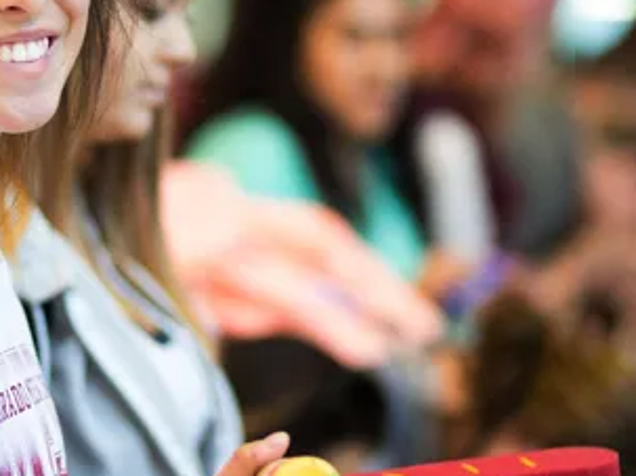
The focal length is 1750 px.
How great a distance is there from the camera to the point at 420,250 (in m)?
3.60

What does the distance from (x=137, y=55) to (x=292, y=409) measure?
0.89 m

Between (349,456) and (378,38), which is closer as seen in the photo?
(349,456)

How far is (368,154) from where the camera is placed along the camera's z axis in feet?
11.8

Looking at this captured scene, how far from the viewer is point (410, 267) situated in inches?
138

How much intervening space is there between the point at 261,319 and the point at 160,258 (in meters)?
0.76

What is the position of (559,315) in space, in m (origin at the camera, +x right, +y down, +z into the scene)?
(0.50, 0.16, 3.66)

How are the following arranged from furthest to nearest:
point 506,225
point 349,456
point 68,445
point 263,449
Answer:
point 506,225, point 349,456, point 68,445, point 263,449

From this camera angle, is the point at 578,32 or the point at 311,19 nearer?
the point at 311,19

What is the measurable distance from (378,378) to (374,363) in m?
0.04

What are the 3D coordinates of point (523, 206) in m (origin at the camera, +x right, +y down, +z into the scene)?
(0.51, -0.08, 4.39)

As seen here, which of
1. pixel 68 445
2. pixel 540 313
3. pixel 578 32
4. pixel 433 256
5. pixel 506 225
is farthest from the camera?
pixel 578 32

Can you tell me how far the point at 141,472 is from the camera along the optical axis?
1.58 metres

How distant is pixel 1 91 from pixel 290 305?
1549 millimetres

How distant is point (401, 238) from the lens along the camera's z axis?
3.52 metres

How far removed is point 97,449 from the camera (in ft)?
5.09

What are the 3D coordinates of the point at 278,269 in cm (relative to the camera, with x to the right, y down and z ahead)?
(-6, 5, 268)

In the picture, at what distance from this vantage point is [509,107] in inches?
175

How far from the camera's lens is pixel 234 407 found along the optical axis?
1.77 metres

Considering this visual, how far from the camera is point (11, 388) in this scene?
1105 millimetres

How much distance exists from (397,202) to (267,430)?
1.37 metres

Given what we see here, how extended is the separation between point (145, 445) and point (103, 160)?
35 cm
